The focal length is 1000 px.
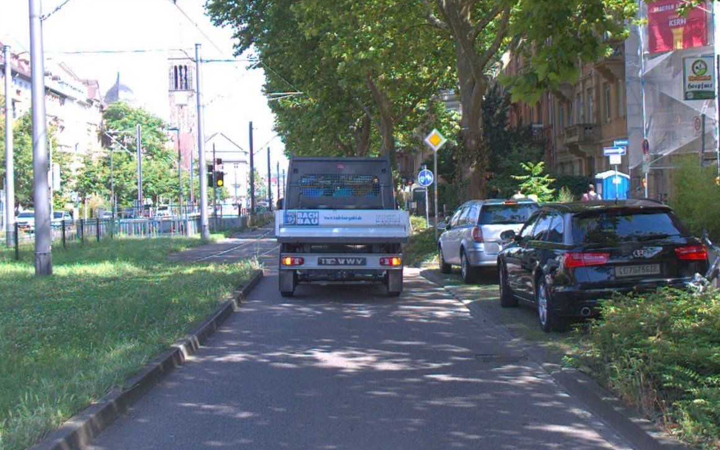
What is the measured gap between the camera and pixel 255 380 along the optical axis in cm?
894

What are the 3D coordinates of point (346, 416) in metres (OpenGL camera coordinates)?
(-0.10, -1.34, -7.39)

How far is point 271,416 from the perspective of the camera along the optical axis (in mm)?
7379

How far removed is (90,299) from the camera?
51.5 feet

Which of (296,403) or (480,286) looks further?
(480,286)

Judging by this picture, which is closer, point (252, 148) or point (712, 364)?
point (712, 364)

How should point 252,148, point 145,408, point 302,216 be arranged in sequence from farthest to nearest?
point 252,148, point 302,216, point 145,408

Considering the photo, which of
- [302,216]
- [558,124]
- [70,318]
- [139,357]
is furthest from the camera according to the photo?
[558,124]

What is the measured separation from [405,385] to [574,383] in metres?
1.42

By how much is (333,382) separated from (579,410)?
7.33ft

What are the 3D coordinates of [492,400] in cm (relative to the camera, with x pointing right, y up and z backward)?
(104, -132, -791)

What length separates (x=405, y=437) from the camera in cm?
662

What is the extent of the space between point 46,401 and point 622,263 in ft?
21.4

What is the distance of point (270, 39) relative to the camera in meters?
44.4

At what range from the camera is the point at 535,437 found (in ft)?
21.6

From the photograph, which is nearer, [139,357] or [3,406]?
[3,406]

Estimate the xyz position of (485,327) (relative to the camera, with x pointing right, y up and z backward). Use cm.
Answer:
(159, -124, -1280)

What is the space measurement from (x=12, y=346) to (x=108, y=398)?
323cm

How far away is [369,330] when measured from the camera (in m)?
12.5

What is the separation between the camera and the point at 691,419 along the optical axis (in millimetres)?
6117

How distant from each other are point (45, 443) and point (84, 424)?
0.58m

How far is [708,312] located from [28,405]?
16.4ft

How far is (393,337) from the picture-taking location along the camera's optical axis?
1188cm
